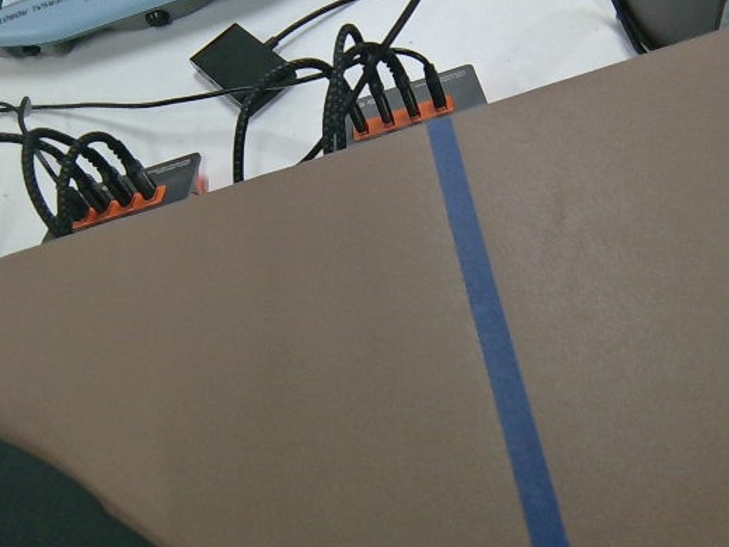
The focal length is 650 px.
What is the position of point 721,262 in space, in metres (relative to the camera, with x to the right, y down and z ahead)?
(0.113, -0.003, 0.199)

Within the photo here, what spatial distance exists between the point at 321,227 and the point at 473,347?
0.253ft

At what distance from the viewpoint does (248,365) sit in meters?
0.230

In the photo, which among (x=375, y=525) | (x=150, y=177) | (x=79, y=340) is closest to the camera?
(x=375, y=525)

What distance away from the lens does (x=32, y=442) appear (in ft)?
0.790

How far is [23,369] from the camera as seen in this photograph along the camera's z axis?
25.7 centimetres

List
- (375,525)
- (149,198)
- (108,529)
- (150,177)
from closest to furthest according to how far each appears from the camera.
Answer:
(375,525)
(108,529)
(149,198)
(150,177)

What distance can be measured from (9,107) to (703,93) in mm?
490

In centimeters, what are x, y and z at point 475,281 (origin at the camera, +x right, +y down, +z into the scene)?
(3.8, 0.3, 22.0)

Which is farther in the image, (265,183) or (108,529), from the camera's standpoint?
(265,183)

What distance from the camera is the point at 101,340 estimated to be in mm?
254

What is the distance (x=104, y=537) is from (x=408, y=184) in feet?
0.524

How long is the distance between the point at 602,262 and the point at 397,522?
105 millimetres

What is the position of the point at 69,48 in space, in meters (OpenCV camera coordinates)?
(-0.231, -0.177, 0.524)

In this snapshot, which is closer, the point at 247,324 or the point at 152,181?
the point at 247,324

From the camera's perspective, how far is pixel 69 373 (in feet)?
0.822

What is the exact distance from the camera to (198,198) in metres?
0.273

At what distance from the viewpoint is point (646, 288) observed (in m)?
0.202

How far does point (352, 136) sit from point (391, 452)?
207mm

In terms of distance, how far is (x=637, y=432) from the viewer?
0.183m

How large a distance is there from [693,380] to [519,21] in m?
0.299

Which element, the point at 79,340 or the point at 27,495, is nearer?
the point at 27,495

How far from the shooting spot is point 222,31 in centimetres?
48.9
